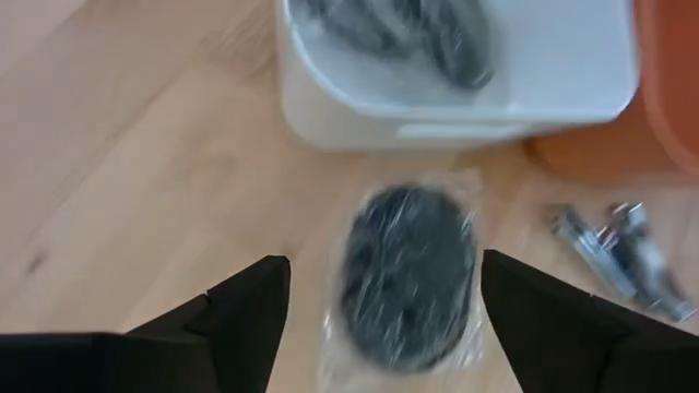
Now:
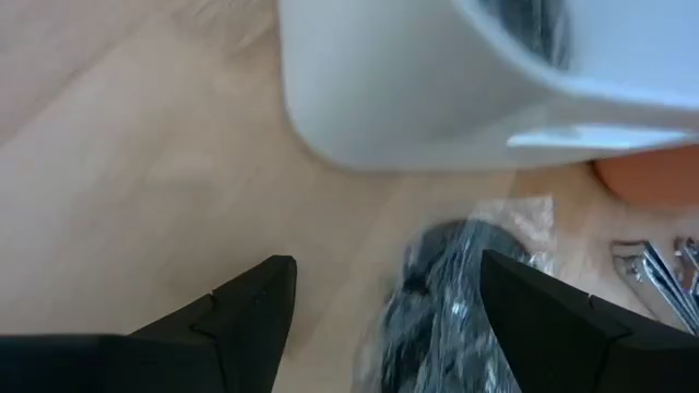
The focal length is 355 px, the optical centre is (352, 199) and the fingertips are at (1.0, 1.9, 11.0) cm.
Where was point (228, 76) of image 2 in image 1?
[244, 92]
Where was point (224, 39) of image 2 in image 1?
[242, 68]
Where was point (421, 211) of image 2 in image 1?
[377, 178]
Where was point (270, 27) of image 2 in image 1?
[271, 56]
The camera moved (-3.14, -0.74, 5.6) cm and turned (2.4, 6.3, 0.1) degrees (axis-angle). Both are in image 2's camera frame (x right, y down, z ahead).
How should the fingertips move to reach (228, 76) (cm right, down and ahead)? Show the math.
Same point in image 1: (244, 92)
Lens distortion: small
With the camera's turn undone = (244, 92) rotated by (-2.4, -6.3, -0.1) degrees = (201, 104)
Shift in y = 104 - 76 = 28 px
Pixels from centre = 104 - 199 = -95 px
Depth = (focal length * move down - pixels from centre * move ahead) / shift = (355 * (-0.74) - (-95) * 5.6) / 28 = (-262.7 - (-532)) / 28 = 269.3 / 28 = 9.6 cm
Right of the camera = (x - centre x) * depth / focal length = (228 - 352) * 9.6 / 355 = -3.4 cm
Down from the camera = (y - centre y) * depth / focal length = (76 - 199) * 9.6 / 355 = -3.3 cm
Offset = (right, down, depth) - fingertips = (-3.4, -3.3, 9.6) - (1.0, 1.9, 11.0) = (-4.4, -5.2, -1.4) cm
Between the fingers? no
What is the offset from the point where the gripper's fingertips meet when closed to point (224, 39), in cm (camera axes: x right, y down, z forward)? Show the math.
Same point in image 1: (242, 68)
Lens distortion: small
With the camera's turn undone = (242, 68) rotated by (-2.4, -6.3, -0.1) degrees = (199, 80)
Shift in y = 80 - 39 = 41 px
Pixels from centre = 80 - 199 = -119 px
Depth = (focal length * move down - pixels from centre * move ahead) / shift = (355 * (-0.74) - (-119) * 5.6) / 41 = (-262.7 - (-666.4)) / 41 = 403.7 / 41 = 9.8 cm
Right of the camera = (x - centre x) * depth / focal length = (224 - 352) * 9.8 / 355 = -3.5 cm
Down from the camera = (y - centre y) * depth / focal length = (39 - 199) * 9.8 / 355 = -4.4 cm
Offset = (right, down, depth) - fingertips = (-3.5, -4.4, 9.8) - (1.0, 1.9, 11.0) = (-4.5, -6.3, -1.2) cm
Between the fingers? no
